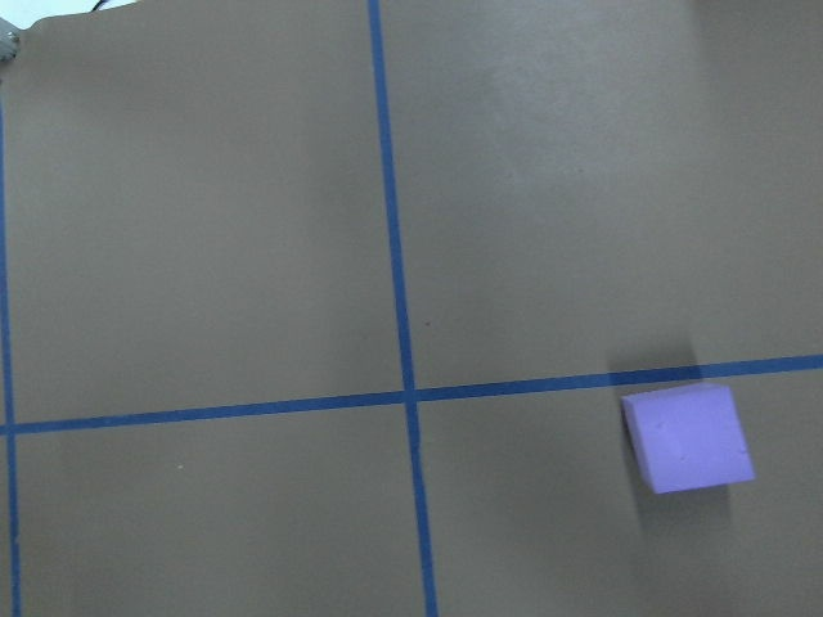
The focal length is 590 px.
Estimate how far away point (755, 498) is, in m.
0.46
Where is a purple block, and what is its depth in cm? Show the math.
Pixel: (687, 433)
Edge pixels: (679, 386), (696, 488)
Apparent span = sqrt((696 - 679)**2 + (488 - 386)**2) = 103 px
Real span ~ 6.7 cm
Distance = focal length * real span / apparent span = 590 * 6.7 / 103 = 38.4 cm
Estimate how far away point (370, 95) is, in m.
0.53
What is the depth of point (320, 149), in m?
0.54
